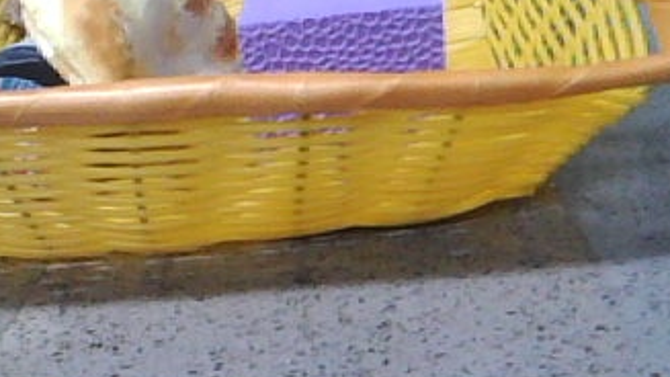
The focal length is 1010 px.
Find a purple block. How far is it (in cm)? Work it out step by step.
Pixel: (361, 15)
Edge pixels: (238, 23), (440, 12)
Apparent size = √((440 − 238)² + (23 − 12)²) = 202 px
Real size ≈ 5.8 cm
Depth = focal length × real size / apparent size = 1010 × 5.8 / 202 = 29.0 cm
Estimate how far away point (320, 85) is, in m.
0.255
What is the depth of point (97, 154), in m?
0.274
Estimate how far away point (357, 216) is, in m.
0.305
